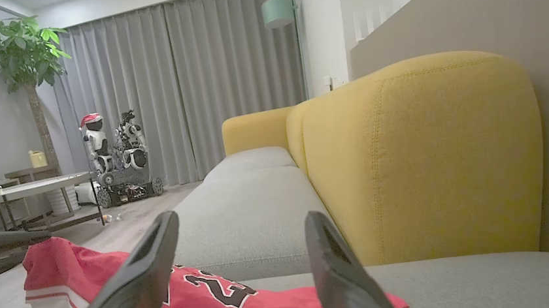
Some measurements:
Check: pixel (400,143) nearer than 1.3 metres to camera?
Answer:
Yes.
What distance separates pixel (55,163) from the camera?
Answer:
3.00 metres.
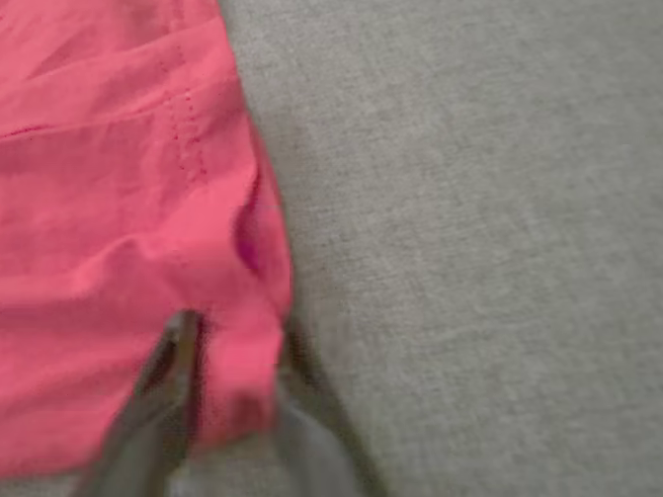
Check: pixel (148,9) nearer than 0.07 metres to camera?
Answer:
No.
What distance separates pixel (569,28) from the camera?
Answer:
0.15 metres.
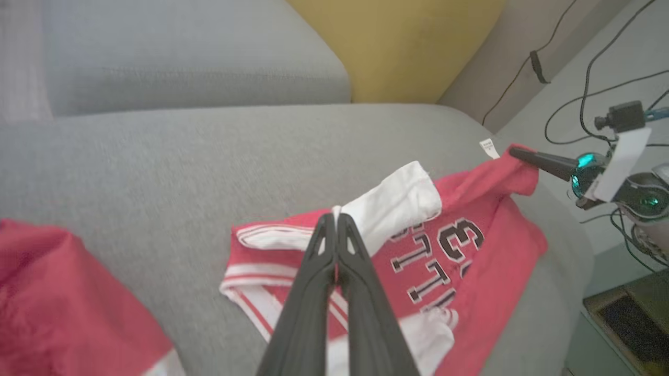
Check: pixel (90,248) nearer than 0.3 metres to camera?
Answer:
Yes.
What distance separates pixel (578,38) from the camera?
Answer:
0.59 metres.
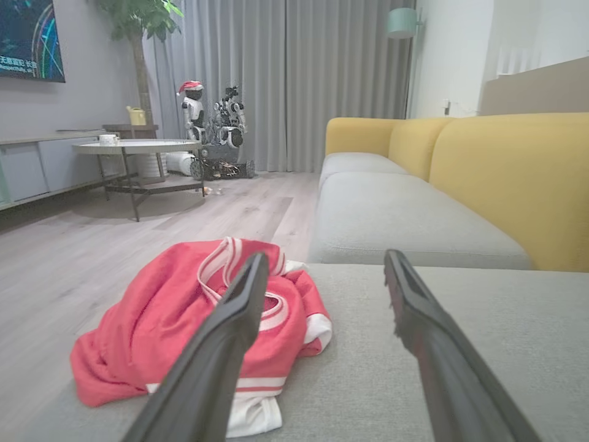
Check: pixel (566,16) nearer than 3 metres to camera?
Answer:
Yes.
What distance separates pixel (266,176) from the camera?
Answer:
3.57 metres.
